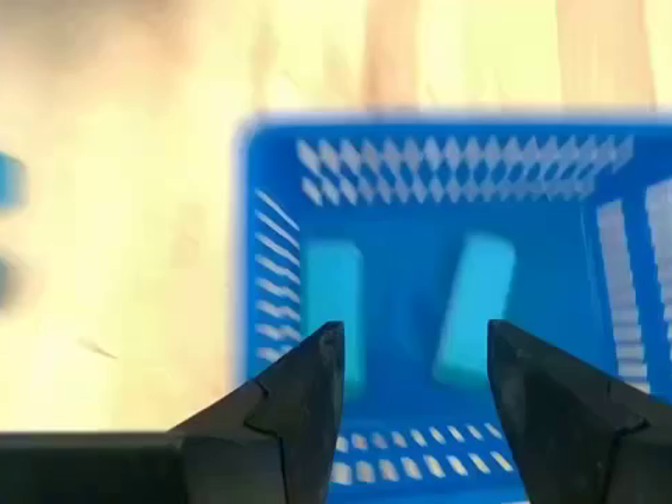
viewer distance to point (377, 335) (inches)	7.1
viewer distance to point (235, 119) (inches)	7.8
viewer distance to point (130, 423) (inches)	6.8
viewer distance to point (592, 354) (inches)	7.0
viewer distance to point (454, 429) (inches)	6.4
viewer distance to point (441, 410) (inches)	6.7
